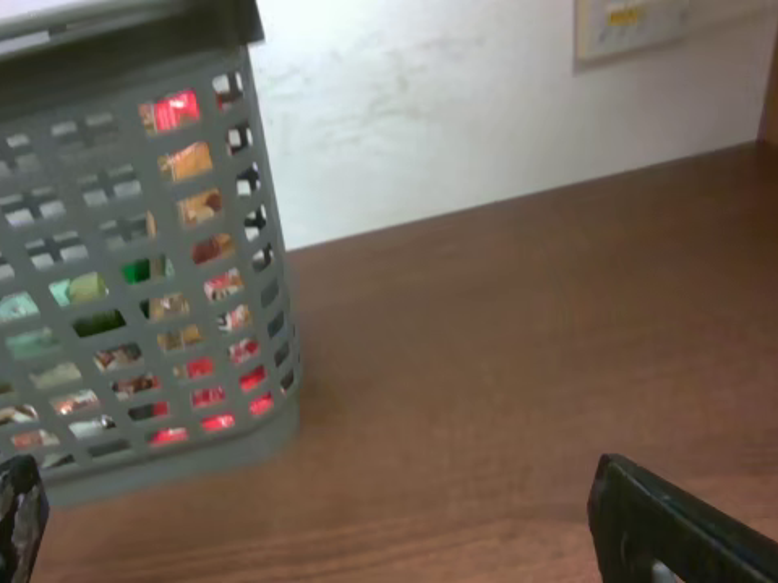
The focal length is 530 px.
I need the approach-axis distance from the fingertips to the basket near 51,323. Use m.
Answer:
0.166m
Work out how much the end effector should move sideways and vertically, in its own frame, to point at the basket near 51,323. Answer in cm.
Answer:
14.0cm to the left / 5.6cm down
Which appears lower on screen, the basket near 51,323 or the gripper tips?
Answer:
the gripper tips
